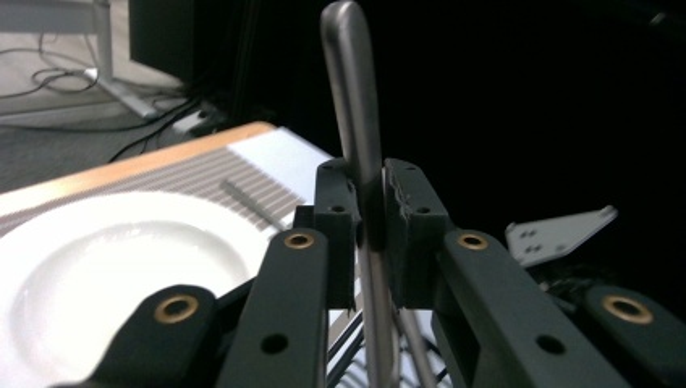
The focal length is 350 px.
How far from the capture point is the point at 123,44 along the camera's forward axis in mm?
2165

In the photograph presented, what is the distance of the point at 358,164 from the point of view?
0.10m

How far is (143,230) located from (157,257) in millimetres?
28

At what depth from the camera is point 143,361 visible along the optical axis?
0.161 ft

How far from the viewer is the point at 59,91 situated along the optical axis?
1.64m

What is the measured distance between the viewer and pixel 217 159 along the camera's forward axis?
468 millimetres

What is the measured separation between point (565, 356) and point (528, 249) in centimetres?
28.6

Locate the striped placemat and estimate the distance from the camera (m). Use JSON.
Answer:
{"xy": [203, 173], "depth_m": 0.434}

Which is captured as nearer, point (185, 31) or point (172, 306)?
point (172, 306)

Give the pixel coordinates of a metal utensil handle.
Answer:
(348, 89)

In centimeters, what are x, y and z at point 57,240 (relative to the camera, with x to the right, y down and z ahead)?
(-21.9, 3.5, 26.7)

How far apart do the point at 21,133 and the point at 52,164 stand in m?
0.23

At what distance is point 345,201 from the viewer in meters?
0.09

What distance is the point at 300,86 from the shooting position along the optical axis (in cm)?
154.9

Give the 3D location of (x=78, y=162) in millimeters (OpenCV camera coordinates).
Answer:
(-1002, -121, 1319)

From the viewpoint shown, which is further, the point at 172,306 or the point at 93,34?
the point at 93,34

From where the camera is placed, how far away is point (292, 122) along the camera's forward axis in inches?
64.99

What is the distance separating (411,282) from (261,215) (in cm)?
33.5

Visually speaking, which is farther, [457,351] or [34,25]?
[34,25]
